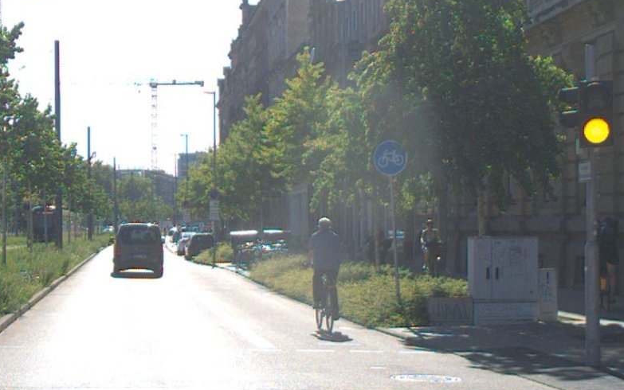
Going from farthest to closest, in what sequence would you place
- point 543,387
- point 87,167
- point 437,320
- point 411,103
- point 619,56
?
1. point 87,167
2. point 619,56
3. point 411,103
4. point 437,320
5. point 543,387

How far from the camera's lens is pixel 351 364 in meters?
15.4

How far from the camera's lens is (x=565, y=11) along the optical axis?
102 feet

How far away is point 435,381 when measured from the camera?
44.9 ft

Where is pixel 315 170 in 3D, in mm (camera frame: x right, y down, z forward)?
(88, -649, 36171)

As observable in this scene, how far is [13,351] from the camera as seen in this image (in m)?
16.1

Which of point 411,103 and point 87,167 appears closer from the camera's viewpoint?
point 411,103

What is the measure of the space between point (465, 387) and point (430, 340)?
5.94 metres

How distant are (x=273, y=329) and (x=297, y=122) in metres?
24.2

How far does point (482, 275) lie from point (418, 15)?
468 cm

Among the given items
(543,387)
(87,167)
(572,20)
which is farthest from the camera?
(87,167)

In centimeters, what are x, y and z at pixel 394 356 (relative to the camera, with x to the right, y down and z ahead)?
(104, 198, 1672)

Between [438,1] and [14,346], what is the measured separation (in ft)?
35.5

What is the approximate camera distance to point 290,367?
15.0m

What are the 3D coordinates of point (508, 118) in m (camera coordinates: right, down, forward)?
(3.37, -1.25, 22.90)

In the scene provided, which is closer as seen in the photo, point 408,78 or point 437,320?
point 437,320

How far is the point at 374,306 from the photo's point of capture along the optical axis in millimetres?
23512

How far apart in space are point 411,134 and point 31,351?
9.38 meters

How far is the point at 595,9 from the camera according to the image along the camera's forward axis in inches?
1148

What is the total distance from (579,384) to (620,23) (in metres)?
16.3

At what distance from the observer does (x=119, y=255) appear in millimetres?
44961

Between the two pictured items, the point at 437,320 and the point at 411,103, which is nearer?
the point at 437,320

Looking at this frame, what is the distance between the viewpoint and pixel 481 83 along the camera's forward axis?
2325cm
